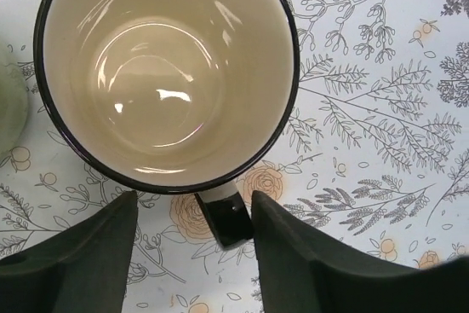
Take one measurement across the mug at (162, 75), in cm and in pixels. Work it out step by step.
Physical span: about 8.6 cm
Opposite edges: (34, 35), (288, 115)
Apparent span = sqrt((288 - 34)^2 + (115 - 35)^2) = 266 px
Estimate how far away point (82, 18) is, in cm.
11.6
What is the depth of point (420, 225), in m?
0.237
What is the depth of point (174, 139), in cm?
16.0
